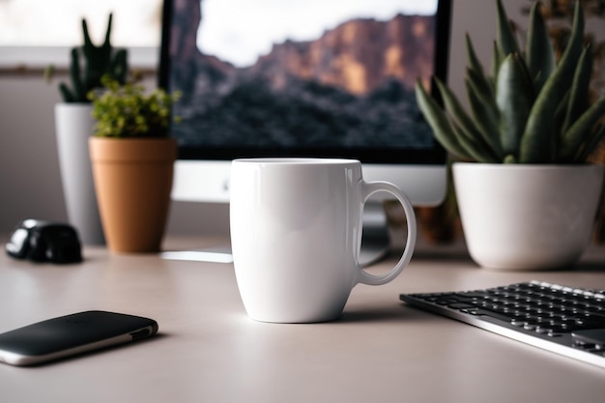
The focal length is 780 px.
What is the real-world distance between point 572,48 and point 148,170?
0.58 metres

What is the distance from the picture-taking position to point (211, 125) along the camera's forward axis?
1.20m

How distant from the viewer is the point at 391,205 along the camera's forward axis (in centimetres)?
150

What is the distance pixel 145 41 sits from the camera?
161cm

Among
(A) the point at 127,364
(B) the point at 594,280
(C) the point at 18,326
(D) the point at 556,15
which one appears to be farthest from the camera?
(D) the point at 556,15

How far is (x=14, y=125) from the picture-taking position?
5.23ft

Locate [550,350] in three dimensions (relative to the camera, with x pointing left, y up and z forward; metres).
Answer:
(-0.18, -0.11, 0.56)

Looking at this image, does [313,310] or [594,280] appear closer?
[313,310]

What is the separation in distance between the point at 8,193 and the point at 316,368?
125 centimetres

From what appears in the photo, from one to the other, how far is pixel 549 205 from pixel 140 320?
0.56 metres

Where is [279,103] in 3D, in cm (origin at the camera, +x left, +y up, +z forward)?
(3, 15, 117)

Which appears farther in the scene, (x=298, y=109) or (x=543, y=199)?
(x=298, y=109)

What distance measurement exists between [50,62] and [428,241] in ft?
2.75

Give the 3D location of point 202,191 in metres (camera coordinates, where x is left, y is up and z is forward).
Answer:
(0.15, 0.01, 1.18)

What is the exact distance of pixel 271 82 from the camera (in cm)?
117

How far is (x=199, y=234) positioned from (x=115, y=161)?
1.72 ft

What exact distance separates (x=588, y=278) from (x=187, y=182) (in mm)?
594

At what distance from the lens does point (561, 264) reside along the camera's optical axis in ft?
3.22

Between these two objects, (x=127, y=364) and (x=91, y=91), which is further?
(x=91, y=91)

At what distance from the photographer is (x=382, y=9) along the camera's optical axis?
1.14m

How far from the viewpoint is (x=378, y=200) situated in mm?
1228

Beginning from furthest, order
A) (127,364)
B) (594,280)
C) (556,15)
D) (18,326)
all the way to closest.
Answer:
(556,15)
(594,280)
(18,326)
(127,364)

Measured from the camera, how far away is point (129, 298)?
77 centimetres
